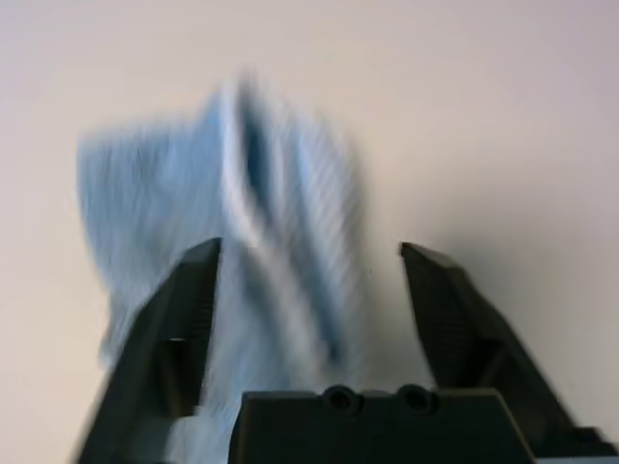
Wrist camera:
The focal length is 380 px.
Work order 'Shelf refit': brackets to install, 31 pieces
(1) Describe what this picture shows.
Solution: A blurry close-up shows a crumpled light blue cloth on a pale surface, with the dark jaws of a gripper reaching in from the bottom.
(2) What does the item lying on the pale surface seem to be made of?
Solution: Soft fabric
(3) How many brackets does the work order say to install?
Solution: 31 pieces
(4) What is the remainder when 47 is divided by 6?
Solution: The remainder is 5.
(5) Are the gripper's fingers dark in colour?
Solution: Yes, they are
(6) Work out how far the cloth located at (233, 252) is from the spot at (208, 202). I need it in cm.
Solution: 3.2
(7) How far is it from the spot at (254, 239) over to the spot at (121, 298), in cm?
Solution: 8.6
